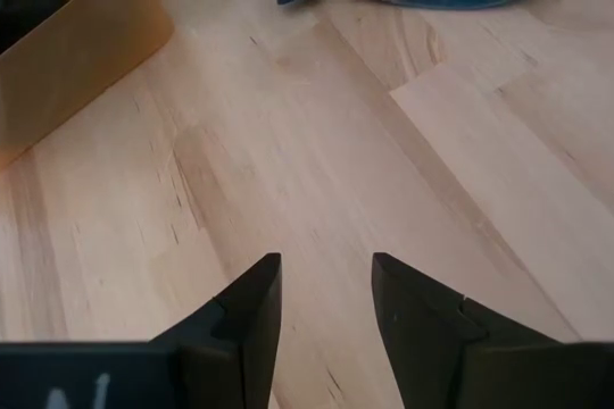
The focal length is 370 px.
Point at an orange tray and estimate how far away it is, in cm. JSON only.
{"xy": [32, 103], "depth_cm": 27.2}
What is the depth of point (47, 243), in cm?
26.4
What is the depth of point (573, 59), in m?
0.20
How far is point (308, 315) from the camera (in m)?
0.19
